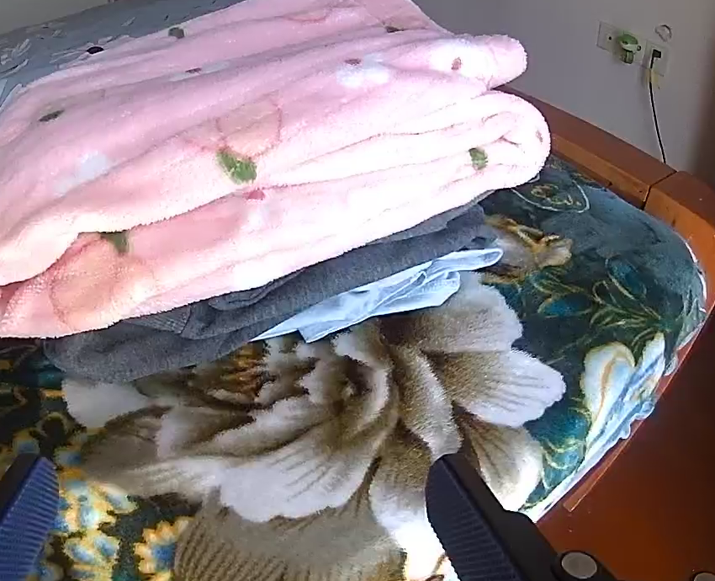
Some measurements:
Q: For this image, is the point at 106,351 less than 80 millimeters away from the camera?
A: No
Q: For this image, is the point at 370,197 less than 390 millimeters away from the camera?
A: Yes
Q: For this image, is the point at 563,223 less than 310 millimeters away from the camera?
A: No
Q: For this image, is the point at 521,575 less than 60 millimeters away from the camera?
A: No
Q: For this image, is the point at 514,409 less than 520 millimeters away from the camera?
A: Yes
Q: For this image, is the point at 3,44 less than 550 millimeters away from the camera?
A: No
